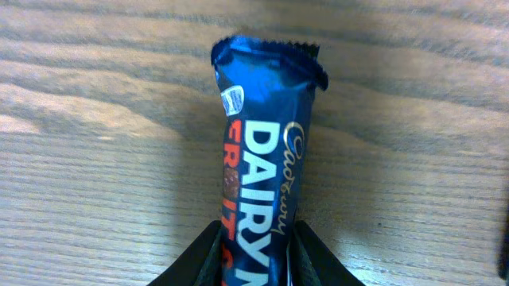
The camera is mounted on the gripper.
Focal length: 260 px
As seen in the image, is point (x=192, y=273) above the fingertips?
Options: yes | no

no

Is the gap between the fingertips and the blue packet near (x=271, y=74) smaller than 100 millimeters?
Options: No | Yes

Yes

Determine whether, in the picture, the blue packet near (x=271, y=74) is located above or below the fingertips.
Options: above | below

above

